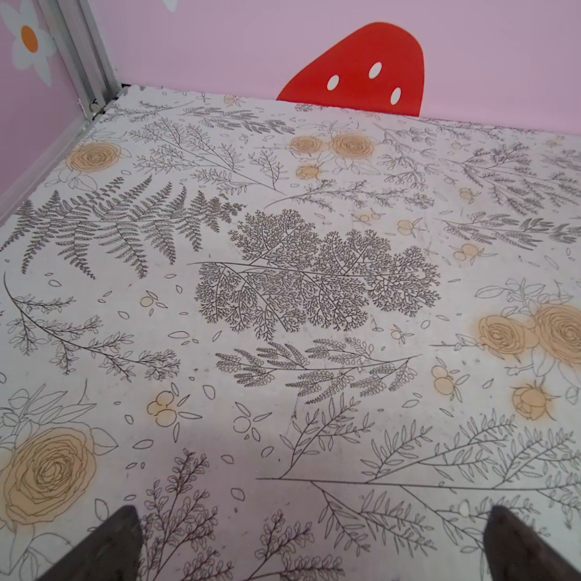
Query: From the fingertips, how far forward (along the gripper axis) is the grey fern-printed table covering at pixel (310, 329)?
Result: Something like 4.3 in.
